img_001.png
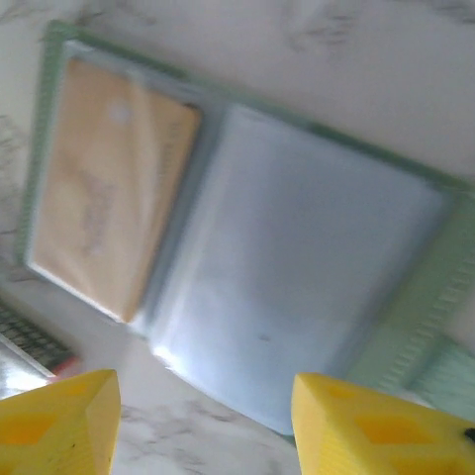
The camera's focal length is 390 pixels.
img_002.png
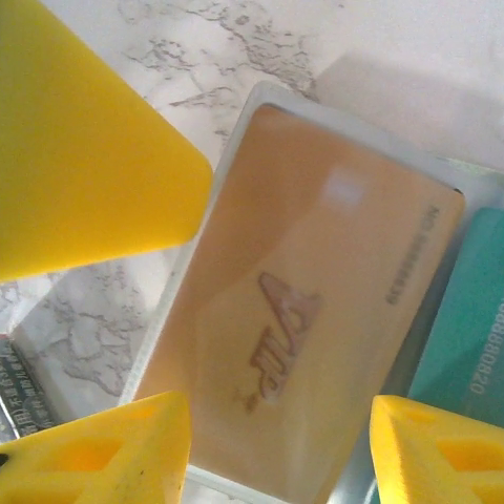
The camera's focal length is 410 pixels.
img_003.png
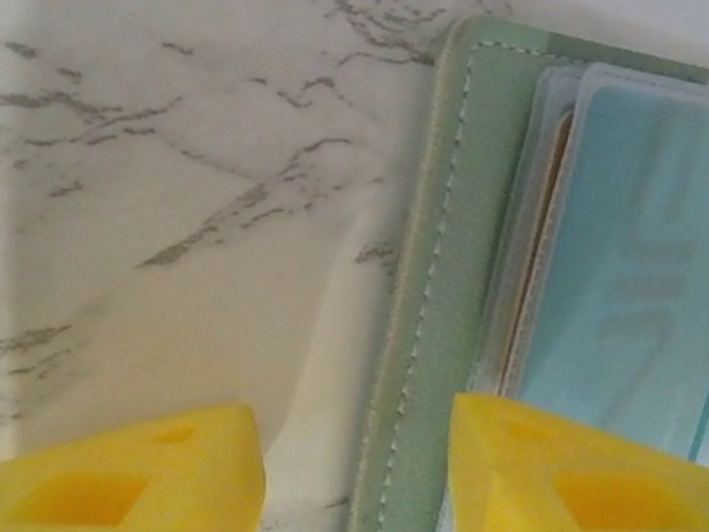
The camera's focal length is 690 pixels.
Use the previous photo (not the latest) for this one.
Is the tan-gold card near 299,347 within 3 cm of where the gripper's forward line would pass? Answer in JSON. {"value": true}
